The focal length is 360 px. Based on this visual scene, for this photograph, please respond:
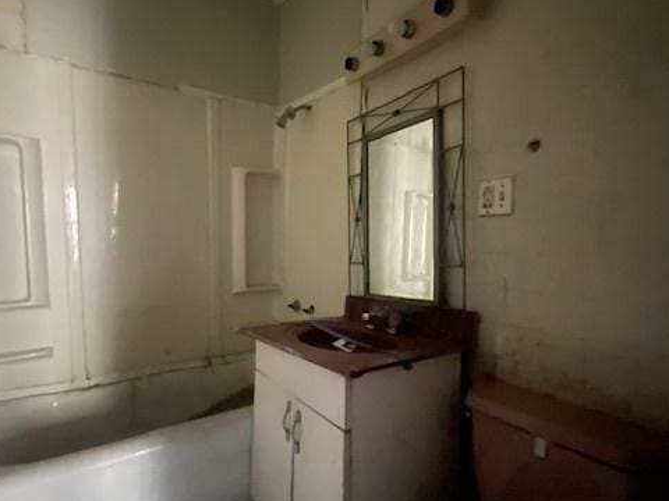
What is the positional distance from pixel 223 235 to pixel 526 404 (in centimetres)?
174

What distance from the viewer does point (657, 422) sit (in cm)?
85

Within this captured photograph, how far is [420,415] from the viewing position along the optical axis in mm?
1079

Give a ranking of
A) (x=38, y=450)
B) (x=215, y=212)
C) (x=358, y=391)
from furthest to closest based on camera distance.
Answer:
(x=215, y=212) → (x=38, y=450) → (x=358, y=391)

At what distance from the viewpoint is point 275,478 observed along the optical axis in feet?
4.01

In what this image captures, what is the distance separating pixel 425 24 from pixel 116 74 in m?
1.49

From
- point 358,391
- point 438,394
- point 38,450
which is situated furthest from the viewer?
point 38,450

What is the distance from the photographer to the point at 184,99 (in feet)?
6.54

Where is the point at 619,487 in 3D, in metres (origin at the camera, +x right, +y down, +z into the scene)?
(0.58, 0.48, 0.73)

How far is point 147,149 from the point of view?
6.21 feet

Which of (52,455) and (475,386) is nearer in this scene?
(475,386)

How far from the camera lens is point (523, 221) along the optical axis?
1.11m

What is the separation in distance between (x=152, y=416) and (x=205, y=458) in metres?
0.75

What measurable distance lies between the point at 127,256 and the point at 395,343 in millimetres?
1446

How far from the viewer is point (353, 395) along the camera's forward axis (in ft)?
3.10

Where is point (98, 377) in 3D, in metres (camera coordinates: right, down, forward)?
(-1.17, 0.64, 1.75)

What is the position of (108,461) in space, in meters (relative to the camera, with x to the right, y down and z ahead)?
(-0.72, 0.67, 1.10)

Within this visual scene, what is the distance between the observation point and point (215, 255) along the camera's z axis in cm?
212

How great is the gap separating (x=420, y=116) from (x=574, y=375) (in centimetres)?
99

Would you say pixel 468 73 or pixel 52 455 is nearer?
pixel 468 73

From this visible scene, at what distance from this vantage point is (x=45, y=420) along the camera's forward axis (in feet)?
5.15

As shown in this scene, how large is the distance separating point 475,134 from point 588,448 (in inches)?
36.9

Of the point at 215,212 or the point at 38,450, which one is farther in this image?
the point at 215,212
